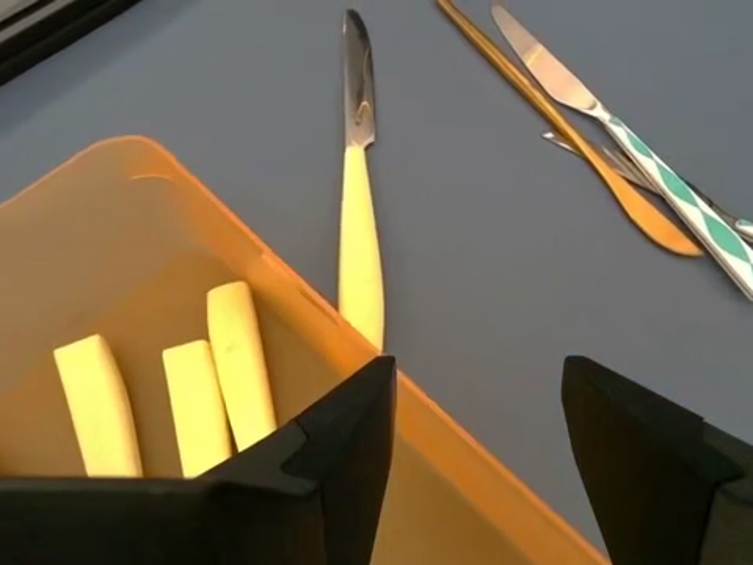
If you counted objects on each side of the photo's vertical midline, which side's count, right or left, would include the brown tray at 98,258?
Left

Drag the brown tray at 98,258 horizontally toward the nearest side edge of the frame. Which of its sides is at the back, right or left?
Right

